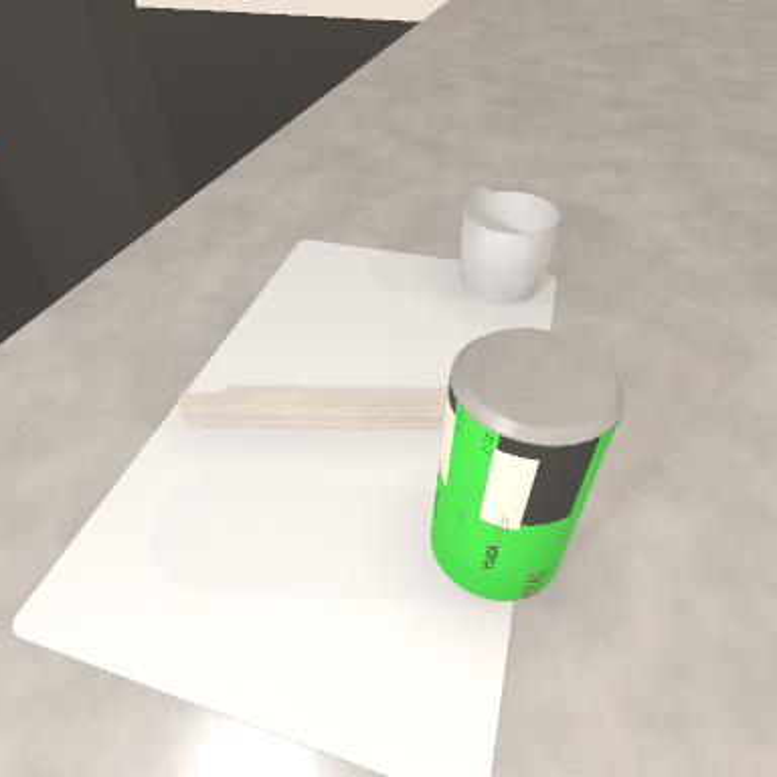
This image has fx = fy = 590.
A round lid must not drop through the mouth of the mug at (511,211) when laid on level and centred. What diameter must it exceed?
approximately 68mm
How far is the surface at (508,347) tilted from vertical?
approximately 90 degrees
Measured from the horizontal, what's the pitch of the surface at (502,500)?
approximately 90 degrees
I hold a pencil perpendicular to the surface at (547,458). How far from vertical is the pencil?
approximately 90 degrees
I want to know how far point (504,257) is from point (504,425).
approximately 261mm
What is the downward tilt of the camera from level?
approximately 43 degrees
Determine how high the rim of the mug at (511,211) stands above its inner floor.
approximately 57mm
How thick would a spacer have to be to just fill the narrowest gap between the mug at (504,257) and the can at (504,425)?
approximately 187mm
